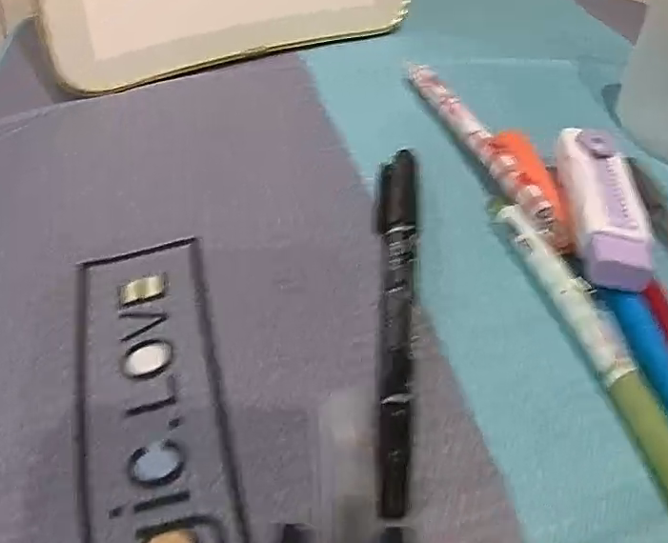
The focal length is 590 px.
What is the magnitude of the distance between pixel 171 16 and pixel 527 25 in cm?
23.2

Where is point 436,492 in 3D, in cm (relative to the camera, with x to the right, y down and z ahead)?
(2.4, 5.1, 12.8)

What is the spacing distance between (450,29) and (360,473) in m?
0.292

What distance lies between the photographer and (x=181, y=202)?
199 millimetres

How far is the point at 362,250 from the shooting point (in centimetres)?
18.6

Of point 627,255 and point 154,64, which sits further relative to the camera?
point 154,64

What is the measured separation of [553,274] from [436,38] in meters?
0.200

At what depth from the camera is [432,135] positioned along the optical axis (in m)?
0.240

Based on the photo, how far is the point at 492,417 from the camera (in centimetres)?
14.4

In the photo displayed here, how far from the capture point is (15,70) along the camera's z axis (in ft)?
0.933

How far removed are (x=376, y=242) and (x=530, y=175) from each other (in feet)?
0.208

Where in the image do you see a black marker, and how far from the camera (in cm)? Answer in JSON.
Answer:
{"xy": [395, 339], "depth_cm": 15.7}

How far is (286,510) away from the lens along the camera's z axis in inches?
4.84

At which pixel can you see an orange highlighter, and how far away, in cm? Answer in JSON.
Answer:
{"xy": [520, 152], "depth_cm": 21.4}

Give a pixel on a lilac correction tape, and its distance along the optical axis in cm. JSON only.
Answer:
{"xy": [610, 215], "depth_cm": 17.2}

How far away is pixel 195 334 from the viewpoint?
0.519 feet

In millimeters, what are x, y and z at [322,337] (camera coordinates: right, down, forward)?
(-3, 18, 160)

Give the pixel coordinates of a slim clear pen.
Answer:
(353, 482)

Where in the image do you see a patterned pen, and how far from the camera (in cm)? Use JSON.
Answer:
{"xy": [467, 125], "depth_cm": 22.6}

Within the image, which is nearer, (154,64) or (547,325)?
(547,325)

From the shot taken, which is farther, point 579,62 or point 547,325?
point 579,62

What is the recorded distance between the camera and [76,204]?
19.8 cm
